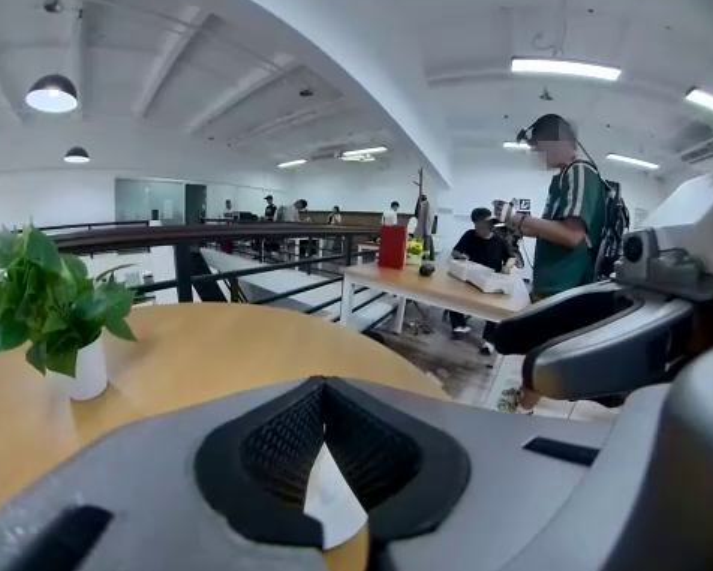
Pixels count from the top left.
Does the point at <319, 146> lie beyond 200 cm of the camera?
Yes

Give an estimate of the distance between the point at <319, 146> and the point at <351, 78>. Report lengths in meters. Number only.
4.864

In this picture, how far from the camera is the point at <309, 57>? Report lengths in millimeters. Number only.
1057

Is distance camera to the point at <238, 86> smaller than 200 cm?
No

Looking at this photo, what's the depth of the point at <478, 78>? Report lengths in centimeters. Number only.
256.9

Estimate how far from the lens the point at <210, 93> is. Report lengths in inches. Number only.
118.1

